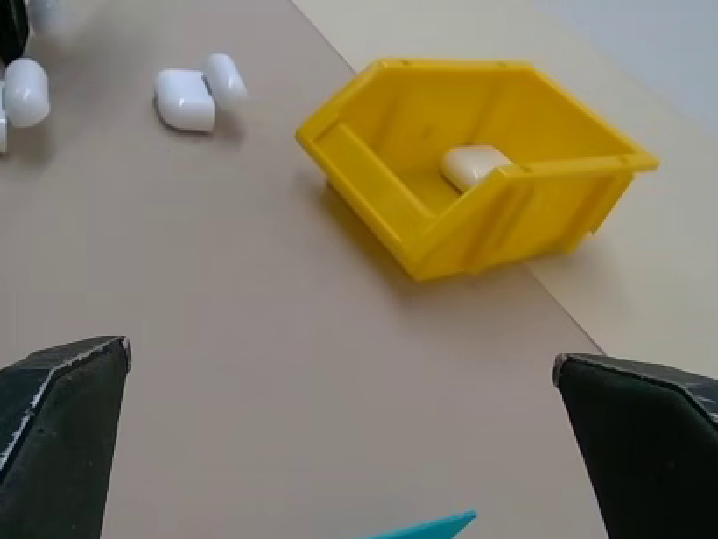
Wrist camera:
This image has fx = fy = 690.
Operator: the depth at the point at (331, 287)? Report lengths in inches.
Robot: Around 13.4 in.
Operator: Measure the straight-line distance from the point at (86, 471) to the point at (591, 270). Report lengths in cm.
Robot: They're about 40.4 cm apart.
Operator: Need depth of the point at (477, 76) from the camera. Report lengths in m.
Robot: It's roughly 0.454 m from the lens.
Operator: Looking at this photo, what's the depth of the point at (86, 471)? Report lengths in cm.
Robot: Approximately 7.8 cm.
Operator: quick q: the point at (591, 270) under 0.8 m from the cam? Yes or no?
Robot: Yes.
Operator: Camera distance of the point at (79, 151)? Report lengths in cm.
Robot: About 35.4 cm from the camera.
